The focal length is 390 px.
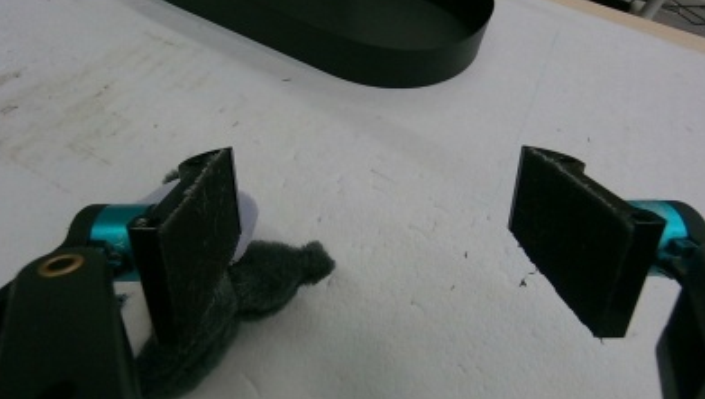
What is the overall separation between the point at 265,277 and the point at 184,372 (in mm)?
38

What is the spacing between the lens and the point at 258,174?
20.7 centimetres

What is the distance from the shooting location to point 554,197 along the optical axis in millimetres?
95

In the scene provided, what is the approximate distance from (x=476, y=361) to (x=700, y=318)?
0.353 ft

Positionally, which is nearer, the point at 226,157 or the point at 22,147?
the point at 226,157

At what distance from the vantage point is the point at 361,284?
0.579ft

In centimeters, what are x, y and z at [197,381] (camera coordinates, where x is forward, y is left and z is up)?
(12.5, 5.0, -5.8)

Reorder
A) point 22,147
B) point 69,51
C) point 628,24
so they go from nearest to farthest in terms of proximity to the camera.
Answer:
point 22,147
point 69,51
point 628,24

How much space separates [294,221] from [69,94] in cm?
16.2

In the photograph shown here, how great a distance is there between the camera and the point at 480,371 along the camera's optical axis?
6.29 inches

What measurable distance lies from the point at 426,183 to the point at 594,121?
13.3cm

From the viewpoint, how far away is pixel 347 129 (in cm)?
23.2

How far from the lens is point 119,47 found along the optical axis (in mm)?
257

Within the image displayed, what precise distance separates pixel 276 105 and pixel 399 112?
76 mm

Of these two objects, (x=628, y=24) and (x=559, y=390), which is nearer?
(x=559, y=390)

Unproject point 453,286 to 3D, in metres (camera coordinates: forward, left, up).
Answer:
(0.180, -0.046, -0.039)

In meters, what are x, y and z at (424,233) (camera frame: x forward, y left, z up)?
(0.195, -0.036, -0.017)

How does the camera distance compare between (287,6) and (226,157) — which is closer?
(226,157)

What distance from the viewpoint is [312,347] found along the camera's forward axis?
15.9cm

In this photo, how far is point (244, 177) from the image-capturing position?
204mm

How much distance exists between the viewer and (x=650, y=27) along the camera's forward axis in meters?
0.365

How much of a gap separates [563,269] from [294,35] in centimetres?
21.8

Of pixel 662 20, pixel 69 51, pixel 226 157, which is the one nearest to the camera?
pixel 226 157
